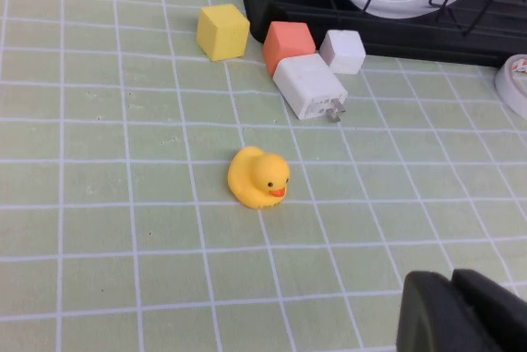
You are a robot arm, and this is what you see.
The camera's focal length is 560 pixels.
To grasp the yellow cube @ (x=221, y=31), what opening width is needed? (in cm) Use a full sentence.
In reality, the yellow cube @ (x=221, y=31) is 4.9 cm wide.
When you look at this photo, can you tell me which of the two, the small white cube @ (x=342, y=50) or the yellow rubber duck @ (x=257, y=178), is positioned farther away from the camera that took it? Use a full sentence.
Out of the small white cube @ (x=342, y=50) and the yellow rubber duck @ (x=257, y=178), the one further from the camera is the small white cube.
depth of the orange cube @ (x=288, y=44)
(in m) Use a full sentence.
Along the camera's viewing axis, the orange cube @ (x=288, y=44) is 0.507 m out.
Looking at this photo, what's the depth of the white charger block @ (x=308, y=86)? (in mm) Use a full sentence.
The white charger block @ (x=308, y=86) lies at roughly 487 mm from the camera.
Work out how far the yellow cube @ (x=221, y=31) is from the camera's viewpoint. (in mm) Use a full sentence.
The camera is separated from the yellow cube @ (x=221, y=31) by 499 mm.
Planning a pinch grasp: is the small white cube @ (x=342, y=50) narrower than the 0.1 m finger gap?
yep
